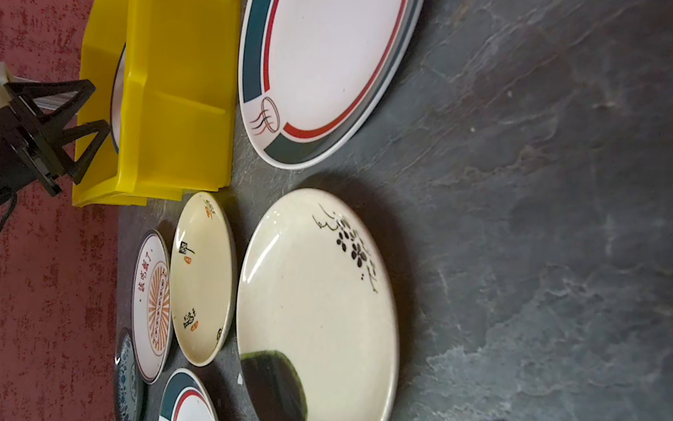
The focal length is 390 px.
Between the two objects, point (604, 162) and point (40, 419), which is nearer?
point (604, 162)

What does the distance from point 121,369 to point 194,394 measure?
0.32 metres

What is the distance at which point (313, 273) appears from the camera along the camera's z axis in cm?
24.7

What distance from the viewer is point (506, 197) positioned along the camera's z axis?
162mm

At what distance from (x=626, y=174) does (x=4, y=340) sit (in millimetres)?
854

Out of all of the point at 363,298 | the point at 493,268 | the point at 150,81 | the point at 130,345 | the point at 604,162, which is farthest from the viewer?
the point at 130,345

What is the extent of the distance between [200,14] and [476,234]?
0.29 metres

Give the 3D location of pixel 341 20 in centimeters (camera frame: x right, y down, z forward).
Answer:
(0.2, -10.8, 24.4)

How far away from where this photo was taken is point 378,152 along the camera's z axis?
21.7cm

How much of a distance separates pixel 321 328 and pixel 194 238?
0.711 ft

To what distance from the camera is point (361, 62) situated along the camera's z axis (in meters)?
0.23

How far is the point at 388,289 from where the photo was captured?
18.0 centimetres

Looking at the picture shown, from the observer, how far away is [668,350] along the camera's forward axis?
0.12 meters

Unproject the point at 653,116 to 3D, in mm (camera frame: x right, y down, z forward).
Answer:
(95, -26, 132)

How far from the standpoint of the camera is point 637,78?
136mm

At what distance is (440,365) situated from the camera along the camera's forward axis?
0.18 meters

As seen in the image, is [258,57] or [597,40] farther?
[258,57]

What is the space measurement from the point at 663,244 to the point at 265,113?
0.24m

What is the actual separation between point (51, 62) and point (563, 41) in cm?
83.3

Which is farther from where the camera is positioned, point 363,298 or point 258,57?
point 258,57

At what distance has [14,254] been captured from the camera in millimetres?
644

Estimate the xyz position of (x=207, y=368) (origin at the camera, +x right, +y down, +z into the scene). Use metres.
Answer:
(-0.128, 0.147, 0.364)

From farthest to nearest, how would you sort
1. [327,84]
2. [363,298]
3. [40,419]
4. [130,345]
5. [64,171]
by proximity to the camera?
[40,419] > [130,345] > [64,171] > [327,84] > [363,298]
